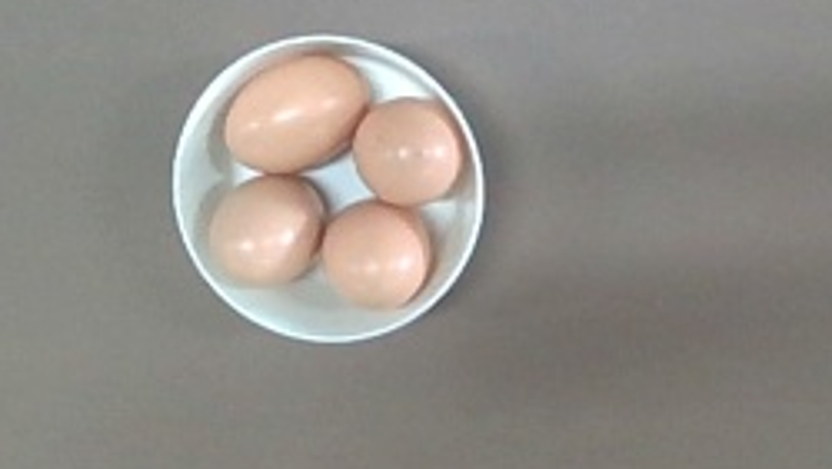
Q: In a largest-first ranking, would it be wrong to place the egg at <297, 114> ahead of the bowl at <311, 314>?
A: yes
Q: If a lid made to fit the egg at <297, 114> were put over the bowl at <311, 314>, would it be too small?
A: yes
